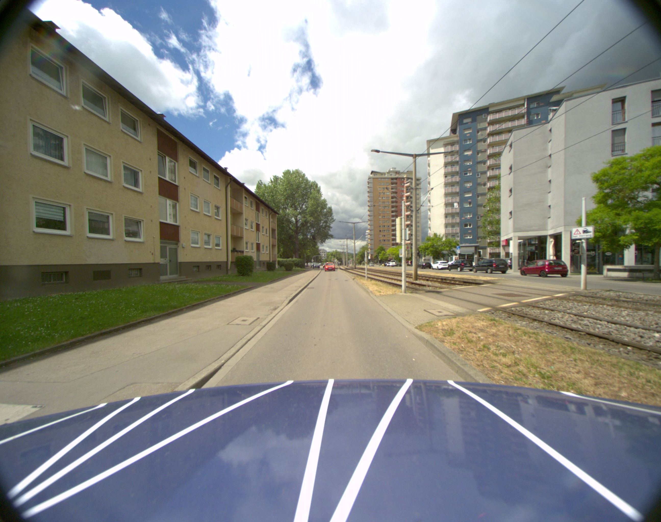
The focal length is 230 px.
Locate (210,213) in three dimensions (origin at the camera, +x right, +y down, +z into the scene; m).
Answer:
(-10.41, -4.30, 19.93)

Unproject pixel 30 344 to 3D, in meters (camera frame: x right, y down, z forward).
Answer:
(-5.38, 1.46, 4.15)

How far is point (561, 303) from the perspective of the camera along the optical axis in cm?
761

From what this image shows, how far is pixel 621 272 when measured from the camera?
55.3 ft

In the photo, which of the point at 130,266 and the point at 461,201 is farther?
the point at 461,201

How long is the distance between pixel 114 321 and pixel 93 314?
3.74 ft

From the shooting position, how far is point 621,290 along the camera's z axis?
10.5m

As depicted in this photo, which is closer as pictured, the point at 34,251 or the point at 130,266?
the point at 34,251

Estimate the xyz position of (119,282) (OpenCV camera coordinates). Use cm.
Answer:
(-1047, 95, 1145)

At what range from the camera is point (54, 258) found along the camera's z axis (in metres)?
8.82

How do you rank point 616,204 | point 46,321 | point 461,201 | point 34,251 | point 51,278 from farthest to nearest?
point 461,201 > point 616,204 > point 51,278 > point 34,251 > point 46,321

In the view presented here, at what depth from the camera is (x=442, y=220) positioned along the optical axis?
6483 centimetres

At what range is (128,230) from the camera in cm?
1227

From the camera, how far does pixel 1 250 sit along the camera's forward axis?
7.42m

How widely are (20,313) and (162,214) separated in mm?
11657

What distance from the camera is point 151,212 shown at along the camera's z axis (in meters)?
13.5

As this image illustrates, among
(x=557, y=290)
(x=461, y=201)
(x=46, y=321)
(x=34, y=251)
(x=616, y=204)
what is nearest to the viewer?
(x=46, y=321)

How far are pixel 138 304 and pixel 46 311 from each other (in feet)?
6.31

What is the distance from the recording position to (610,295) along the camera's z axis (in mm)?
8882

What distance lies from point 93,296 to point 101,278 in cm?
286

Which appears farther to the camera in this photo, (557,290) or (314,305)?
(557,290)

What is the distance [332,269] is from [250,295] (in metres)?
27.7

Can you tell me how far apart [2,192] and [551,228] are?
1528 inches
